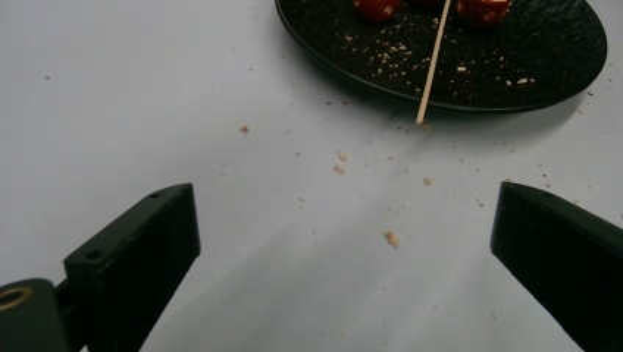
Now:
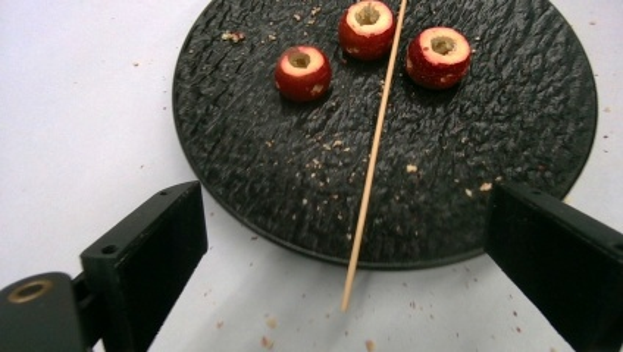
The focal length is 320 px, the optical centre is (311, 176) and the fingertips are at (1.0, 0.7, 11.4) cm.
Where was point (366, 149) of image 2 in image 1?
[424, 55]
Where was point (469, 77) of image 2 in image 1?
[504, 25]
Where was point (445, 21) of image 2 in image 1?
out of view
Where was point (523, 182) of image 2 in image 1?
[551, 80]
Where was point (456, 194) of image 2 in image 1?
[498, 84]
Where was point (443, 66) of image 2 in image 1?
[488, 3]
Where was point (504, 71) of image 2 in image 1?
[532, 24]
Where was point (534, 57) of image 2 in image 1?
[555, 16]
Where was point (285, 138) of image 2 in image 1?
[360, 38]
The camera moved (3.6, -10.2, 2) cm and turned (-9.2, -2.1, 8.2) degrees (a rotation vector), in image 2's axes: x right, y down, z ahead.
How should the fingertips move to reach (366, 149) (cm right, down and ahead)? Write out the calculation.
In image 1: (424, 55)
Lens distortion: small
Without the rotation = (424, 55) rotated by (9.2, 2.1, -8.2) degrees = (423, -28)
Disparity in y = -28 - 149 = -177 px
Pixels from centre = -28 - 176 = -204 px
Depth = (focal length * move down - pixels from centre * move ahead) / disparity = (320 * (-10.2) - (-204) * 2) / (-177) = (-3264 - (-408)) / (-177) = -2856 / (-177) = 16.1 cm
Right of the camera = (x - centre x) * depth / focal length = (366 - 311) * 16.1 / 320 = 2.8 cm
Down from the camera = (y - centre y) * depth / focal length = (149 - 176) * 16.1 / 320 = -1.4 cm
From the fingertips = (right, down, depth) - fingertips = (2.8, -1.4, 16.1) - (1.0, 0.7, 11.4) = (1.8, -2.1, 4.7) cm
Between the fingers? no
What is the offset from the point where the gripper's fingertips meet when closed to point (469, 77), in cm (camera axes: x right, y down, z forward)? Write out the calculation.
In image 1: (504, 25)
Lens distortion: small
Without the rotation = (504, 25) rotated by (9.2, 2.1, -8.2) degrees = (511, -80)
Disparity in y = -80 - 77 = -157 px
Pixels from centre = -80 - 176 = -256 px
Depth = (focal length * move down - pixels from centre * move ahead) / disparity = (320 * (-10.2) - (-256) * 2) / (-157) = (-3264 - (-512)) / (-157) = -2752 / (-157) = 17.5 cm
Right of the camera = (x - centre x) * depth / focal length = (469 - 311) * 17.5 / 320 = 8.6 cm
Down from the camera = (y - centre y) * depth / focal length = (77 - 176) * 17.5 / 320 = -5.4 cm
From the fingertips = (right, down, depth) - fingertips = (8.6, -5.4, 17.5) - (1.0, 0.7, 11.4) = (7.6, -6.1, 6.1) cm
Between the fingers? no
